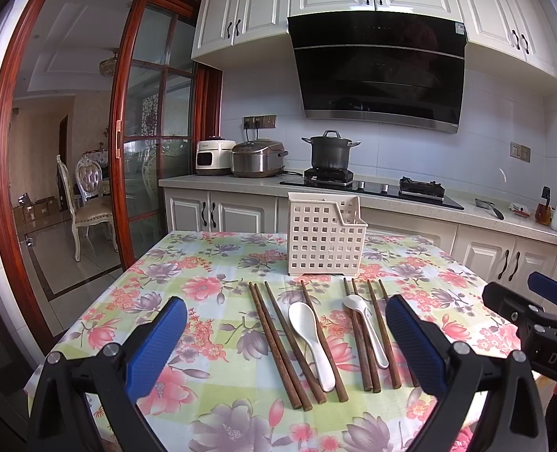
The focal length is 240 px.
Query: If you stretched a string from the black pot at [331, 152] straight to the wide spoon at [311, 337], how long would it be?
Options: 0.96 metres | 0.60 metres
Result: 0.96 metres
Query: Check if the chair at [89, 204] is closer to camera than the black pot at [331, 152].
Options: No | Yes
Result: No
Query: Quick one: depth of the slim spoon at [355, 302]?
Options: 0.33 metres | 0.23 metres
Result: 0.33 metres
Query: Depth to the cream perforated basket at [325, 239], please.
Options: 0.65 metres | 0.44 metres | 0.96 metres | 1.42 metres
Result: 0.44 metres
Query: Tell me how far into the scene the floral table at [194, 286] sits, measured from the camera.
Options: 0.40 metres | 0.25 metres
Result: 0.40 metres
Query: What depth would a depth sensor at the camera report for the counter at [405, 204]?
Options: 1.40 metres | 2.54 metres | 0.78 metres
Result: 0.78 metres
Query: I need to know if the wide spoon at [311, 337] is closer than 0.37 metres to the camera.
Options: No | Yes
Result: Yes
Query: How far apart are the cream perforated basket at [325, 239] and the floral table at [194, 286] in real space, point to point?
Options: 0.54 metres | 0.25 metres | 0.12 metres
Result: 0.25 metres
